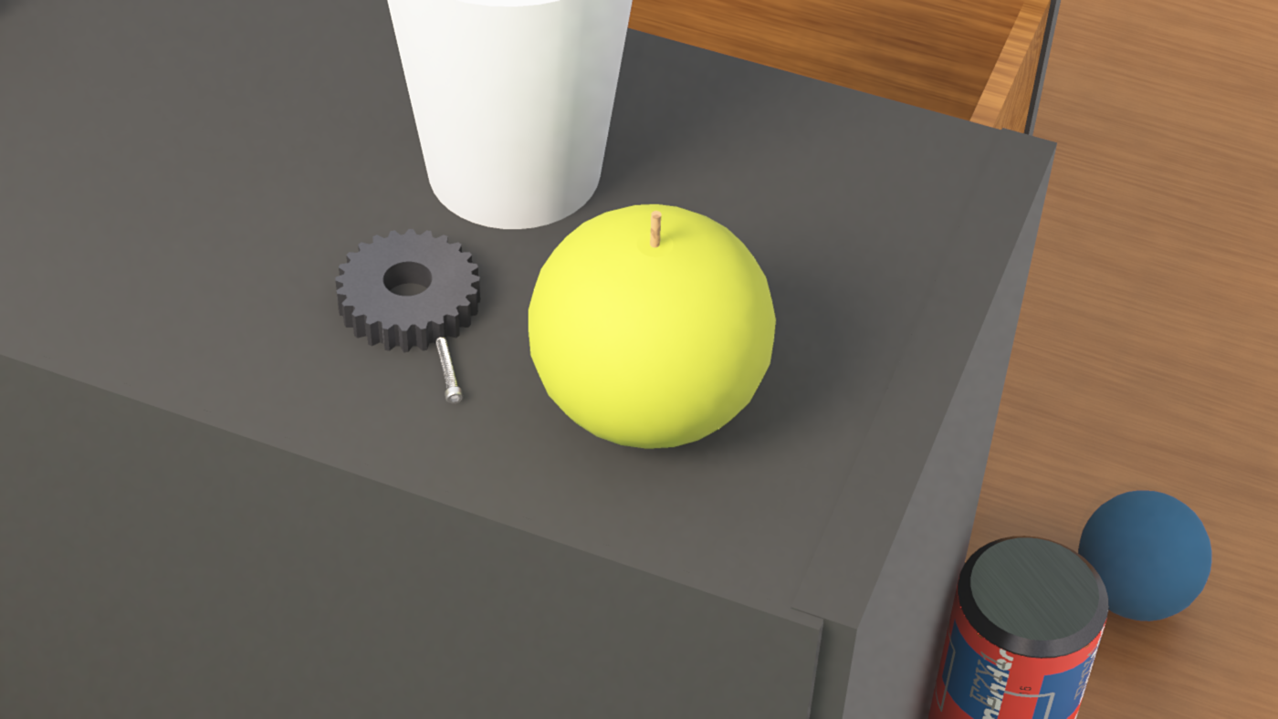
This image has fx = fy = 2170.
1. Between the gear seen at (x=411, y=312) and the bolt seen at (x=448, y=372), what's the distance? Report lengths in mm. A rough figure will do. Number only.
21
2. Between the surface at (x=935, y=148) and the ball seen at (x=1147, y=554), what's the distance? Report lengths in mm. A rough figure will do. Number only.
295
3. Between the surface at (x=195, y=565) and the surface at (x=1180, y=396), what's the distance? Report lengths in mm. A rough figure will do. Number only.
542
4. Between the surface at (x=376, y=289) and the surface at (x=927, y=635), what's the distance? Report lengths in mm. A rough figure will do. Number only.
254
